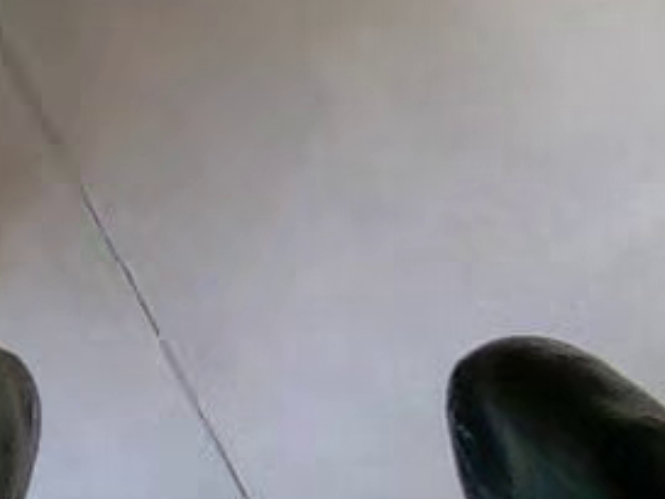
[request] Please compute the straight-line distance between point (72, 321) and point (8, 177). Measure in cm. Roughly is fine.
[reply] around 10 centimetres
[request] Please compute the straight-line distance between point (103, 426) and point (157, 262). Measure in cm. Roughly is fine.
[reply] around 11 centimetres
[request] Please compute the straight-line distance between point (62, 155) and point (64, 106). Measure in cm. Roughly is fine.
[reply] around 3 centimetres
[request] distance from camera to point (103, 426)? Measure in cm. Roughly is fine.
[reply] around 62 centimetres
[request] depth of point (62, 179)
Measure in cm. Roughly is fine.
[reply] around 59 centimetres
